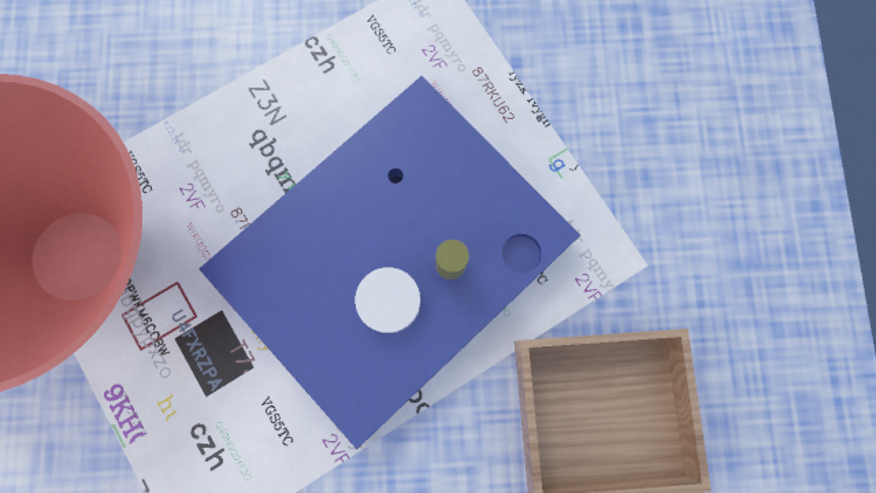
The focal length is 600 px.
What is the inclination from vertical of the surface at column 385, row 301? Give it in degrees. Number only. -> 90
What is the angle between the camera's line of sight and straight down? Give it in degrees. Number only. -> 10
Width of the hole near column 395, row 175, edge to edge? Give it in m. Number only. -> 0.011
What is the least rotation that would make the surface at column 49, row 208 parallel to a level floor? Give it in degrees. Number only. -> 60
